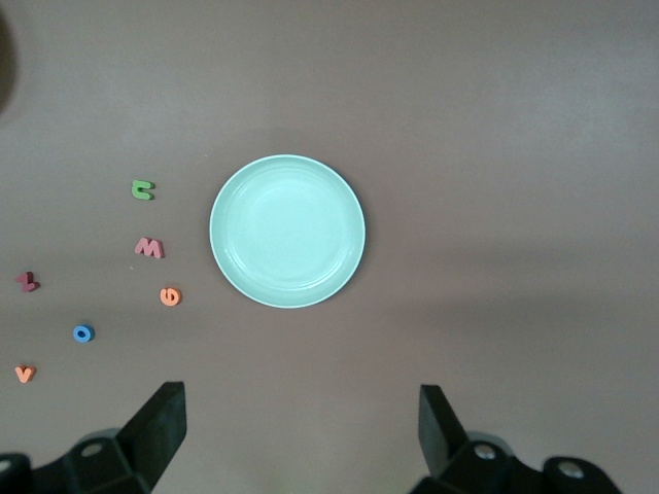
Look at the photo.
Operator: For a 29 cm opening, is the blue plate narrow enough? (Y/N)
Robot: Y
